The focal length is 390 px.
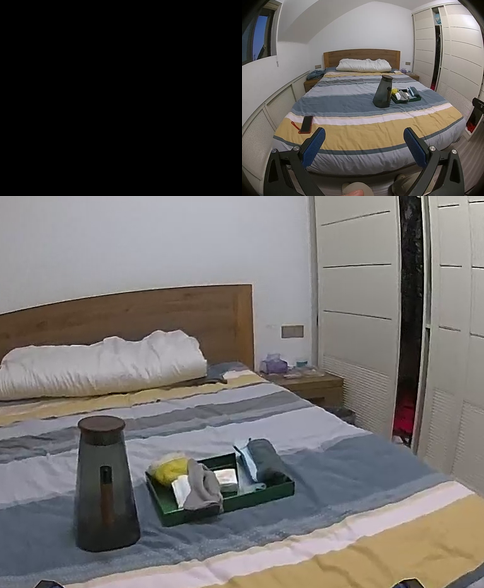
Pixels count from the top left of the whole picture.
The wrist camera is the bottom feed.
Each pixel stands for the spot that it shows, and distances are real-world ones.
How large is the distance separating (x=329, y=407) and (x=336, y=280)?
78.5cm

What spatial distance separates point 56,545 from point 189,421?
0.733 metres

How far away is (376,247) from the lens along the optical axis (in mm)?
2006

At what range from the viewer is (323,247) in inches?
95.10

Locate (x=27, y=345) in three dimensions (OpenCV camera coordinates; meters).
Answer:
(-1.146, -0.302, 1.950)

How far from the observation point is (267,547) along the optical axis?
674 mm

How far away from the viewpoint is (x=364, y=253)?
208.9cm

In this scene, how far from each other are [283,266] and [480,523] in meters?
2.030

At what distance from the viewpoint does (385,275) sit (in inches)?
77.85

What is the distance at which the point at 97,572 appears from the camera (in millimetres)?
599

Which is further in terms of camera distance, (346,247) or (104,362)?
(346,247)

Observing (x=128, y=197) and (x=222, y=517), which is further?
(x=128, y=197)

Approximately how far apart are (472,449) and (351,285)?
3.764 ft

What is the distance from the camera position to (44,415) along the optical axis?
5.007 feet

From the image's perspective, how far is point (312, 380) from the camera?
226.8 cm

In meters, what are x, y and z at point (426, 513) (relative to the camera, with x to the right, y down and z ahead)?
(0.406, 0.247, 0.775)

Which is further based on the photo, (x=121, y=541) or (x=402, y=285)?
(x=402, y=285)
